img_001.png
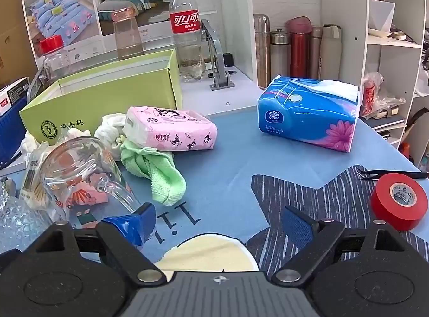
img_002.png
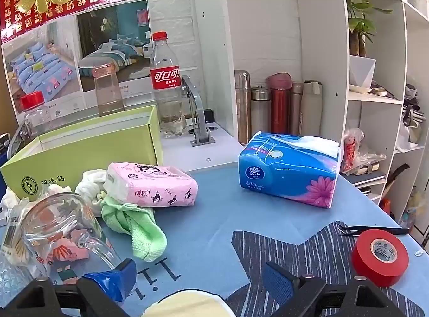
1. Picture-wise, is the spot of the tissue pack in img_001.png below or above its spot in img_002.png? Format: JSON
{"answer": "above"}
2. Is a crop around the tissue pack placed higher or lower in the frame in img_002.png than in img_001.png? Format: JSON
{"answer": "lower"}
